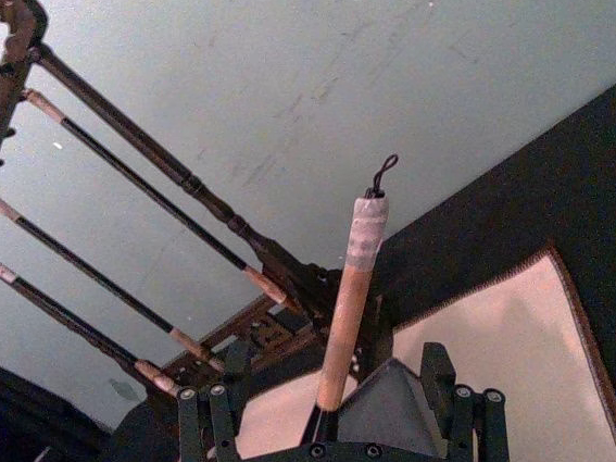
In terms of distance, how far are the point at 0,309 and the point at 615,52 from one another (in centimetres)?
100.2

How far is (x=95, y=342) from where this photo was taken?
43.8 centimetres

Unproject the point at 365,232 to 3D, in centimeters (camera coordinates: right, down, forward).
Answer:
(2.5, 0.0, 18.6)

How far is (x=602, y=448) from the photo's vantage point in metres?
0.186

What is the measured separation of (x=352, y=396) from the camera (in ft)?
0.865

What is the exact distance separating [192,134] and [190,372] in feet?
0.837

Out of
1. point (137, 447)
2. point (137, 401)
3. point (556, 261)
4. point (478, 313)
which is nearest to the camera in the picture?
point (556, 261)

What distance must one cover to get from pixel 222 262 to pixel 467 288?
0.362m

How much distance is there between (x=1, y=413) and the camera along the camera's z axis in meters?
0.937

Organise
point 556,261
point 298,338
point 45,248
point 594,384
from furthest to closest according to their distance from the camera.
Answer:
point 45,248 → point 298,338 → point 556,261 → point 594,384

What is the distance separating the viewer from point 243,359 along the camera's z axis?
15.4 centimetres

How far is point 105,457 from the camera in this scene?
0.846m

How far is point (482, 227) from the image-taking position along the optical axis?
0.360 m

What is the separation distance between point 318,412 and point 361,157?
286 millimetres

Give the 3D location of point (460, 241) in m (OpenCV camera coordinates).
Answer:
(0.134, 0.010, 0.374)

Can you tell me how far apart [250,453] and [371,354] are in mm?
185

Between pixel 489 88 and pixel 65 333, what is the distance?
2.706 ft

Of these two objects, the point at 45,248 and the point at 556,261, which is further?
the point at 45,248

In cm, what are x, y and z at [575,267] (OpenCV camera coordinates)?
(16.4, 2.3, 25.8)

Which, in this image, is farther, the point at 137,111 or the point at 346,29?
the point at 137,111

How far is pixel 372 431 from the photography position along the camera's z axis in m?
0.235

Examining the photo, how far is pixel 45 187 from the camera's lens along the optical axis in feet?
1.925

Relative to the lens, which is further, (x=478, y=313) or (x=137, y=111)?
(x=137, y=111)
